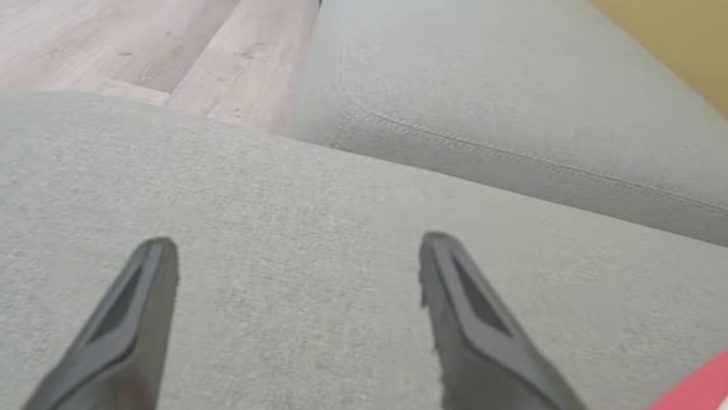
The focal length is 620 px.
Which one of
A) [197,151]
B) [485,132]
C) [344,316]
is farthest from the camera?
[485,132]

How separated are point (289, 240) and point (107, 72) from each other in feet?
3.538

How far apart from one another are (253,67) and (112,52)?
32.6 centimetres

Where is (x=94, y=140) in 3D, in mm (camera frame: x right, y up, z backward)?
(-163, 40, -362)

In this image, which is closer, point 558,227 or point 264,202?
point 264,202

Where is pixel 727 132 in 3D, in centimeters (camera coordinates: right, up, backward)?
(43.5, 8.7, -79.1)

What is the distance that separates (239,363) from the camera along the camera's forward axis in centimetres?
24.0

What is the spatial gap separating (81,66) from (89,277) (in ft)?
3.681

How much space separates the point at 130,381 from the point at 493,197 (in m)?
0.384

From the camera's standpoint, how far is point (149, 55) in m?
1.369

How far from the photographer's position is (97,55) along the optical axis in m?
1.292

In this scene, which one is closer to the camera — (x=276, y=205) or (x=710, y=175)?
(x=276, y=205)

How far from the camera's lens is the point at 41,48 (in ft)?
4.084

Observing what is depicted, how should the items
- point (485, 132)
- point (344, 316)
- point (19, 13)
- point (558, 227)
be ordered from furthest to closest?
point (19, 13) > point (485, 132) > point (558, 227) > point (344, 316)

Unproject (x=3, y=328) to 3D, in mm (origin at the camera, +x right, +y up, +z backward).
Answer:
(-139, -48, -225)

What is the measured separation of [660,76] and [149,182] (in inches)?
31.43

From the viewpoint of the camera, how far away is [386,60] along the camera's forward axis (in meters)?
0.680

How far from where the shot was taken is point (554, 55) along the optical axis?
79.6cm

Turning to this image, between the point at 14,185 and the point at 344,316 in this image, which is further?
the point at 14,185

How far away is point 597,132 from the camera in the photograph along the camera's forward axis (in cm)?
65.9

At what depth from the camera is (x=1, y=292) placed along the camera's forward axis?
240 mm

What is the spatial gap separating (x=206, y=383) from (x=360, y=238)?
132mm

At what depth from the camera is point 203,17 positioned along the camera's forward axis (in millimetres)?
1688
